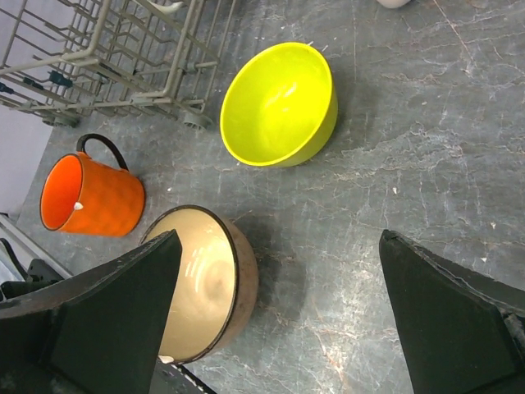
**Would an arrow drawn from the gripper pointing away from the orange mug aim to the right or left?**
right

**Where should a robot be, right or left of the orange mug, to push it away from the side edge of the picture it's nearest?**
left

